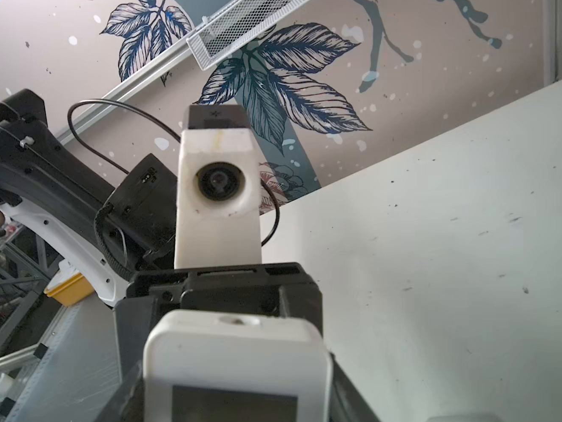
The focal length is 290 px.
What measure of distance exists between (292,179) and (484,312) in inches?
17.36

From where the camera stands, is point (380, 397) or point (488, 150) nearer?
point (380, 397)

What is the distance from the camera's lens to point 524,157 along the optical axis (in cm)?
47.1

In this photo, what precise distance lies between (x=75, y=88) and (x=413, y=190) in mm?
694

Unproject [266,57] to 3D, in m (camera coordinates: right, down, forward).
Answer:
(-0.032, -0.280, 0.558)

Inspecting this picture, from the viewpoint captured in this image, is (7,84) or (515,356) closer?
(515,356)

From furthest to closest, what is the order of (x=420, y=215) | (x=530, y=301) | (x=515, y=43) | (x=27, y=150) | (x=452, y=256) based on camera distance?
1. (x=515, y=43)
2. (x=420, y=215)
3. (x=452, y=256)
4. (x=530, y=301)
5. (x=27, y=150)

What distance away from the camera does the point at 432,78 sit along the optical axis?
1.966 feet

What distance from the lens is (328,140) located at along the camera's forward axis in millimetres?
655

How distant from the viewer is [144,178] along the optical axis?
204mm

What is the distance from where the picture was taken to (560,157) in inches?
17.56

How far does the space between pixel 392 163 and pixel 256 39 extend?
343 millimetres

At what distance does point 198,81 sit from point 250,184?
0.531 m

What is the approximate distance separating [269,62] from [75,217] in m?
0.455

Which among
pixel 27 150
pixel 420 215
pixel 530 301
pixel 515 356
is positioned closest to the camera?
pixel 27 150

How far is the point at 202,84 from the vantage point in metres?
0.574

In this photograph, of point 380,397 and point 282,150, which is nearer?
point 380,397

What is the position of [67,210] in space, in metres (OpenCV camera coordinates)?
(-0.203, -0.001, 0.243)

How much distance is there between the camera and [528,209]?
411 mm

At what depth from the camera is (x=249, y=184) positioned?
123 mm

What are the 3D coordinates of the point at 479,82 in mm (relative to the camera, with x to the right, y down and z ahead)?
(368, -229, 609)

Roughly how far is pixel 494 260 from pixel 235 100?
1.603ft

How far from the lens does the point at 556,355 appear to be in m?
0.298
